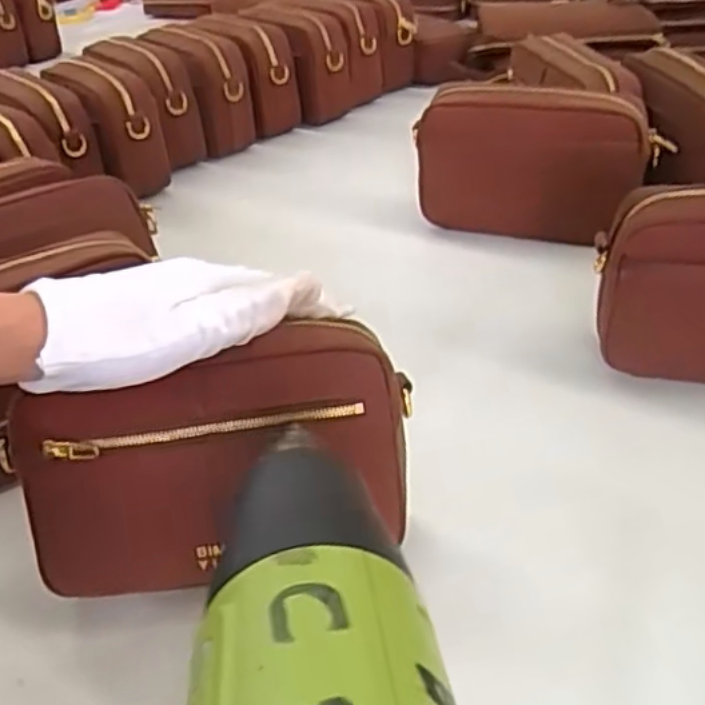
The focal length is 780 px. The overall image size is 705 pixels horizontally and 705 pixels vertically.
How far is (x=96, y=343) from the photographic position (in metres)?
0.335

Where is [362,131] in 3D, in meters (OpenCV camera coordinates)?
(0.012, -0.271, 0.954)

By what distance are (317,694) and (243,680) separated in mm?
19

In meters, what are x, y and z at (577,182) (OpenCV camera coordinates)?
(0.189, -0.143, 0.654)

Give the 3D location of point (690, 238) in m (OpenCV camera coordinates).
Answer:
(0.203, -0.069, 0.467)

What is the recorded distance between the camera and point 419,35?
1.035m

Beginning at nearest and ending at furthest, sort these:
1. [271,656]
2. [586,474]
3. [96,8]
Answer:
[271,656], [586,474], [96,8]

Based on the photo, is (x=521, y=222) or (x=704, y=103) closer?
(x=704, y=103)

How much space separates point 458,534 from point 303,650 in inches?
9.96

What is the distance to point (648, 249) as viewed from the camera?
476 mm

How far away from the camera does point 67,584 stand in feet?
1.304

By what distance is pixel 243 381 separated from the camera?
0.381 metres

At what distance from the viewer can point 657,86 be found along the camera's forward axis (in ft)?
2.157

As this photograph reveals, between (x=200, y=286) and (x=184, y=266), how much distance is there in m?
0.017

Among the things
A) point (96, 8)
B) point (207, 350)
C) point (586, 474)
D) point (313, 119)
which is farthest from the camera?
point (96, 8)

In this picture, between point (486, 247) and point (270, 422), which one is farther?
point (486, 247)

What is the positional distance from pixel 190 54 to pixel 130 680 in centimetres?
69.5

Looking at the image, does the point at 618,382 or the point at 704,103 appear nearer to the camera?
the point at 618,382

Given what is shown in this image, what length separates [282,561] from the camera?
0.733 feet

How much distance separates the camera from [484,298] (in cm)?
62.4

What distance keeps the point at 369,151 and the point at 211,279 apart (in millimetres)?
581

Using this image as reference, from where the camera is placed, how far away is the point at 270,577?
21.9 cm

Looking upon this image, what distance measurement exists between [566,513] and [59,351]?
0.942ft
